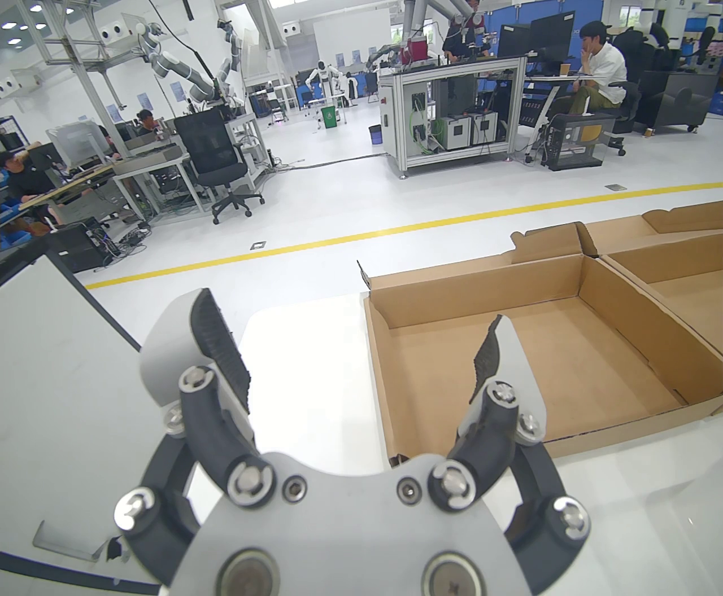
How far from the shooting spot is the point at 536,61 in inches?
90.06

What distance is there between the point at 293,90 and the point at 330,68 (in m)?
0.973

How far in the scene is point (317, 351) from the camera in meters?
0.413

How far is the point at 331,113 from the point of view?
17.131 ft

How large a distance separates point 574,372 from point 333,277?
5.193 feet

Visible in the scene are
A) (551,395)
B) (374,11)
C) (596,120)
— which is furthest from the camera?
(374,11)

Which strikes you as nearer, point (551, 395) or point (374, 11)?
point (551, 395)

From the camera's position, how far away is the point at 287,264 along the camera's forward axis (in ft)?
6.653

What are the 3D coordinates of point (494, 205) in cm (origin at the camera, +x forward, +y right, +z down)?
(218.3, 117.1, -79.1)

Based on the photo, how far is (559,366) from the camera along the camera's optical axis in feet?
1.026

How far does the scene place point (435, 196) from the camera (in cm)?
245.9

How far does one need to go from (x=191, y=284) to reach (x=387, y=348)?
2186 mm

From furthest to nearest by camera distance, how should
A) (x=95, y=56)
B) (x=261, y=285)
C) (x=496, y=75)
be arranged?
(x=95, y=56)
(x=496, y=75)
(x=261, y=285)

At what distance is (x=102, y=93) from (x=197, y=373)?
530.1 cm

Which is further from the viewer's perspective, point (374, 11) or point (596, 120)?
point (374, 11)

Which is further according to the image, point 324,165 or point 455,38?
point 324,165

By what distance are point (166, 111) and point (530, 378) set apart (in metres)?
5.088

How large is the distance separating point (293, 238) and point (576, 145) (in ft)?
9.348

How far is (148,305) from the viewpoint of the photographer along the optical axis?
1.998 metres

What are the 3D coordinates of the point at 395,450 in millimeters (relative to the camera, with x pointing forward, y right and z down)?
(216, 35, 121)

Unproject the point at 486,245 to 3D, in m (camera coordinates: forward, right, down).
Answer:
(1.802, 0.908, -0.379)

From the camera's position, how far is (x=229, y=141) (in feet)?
8.927

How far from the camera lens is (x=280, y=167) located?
3.957 m
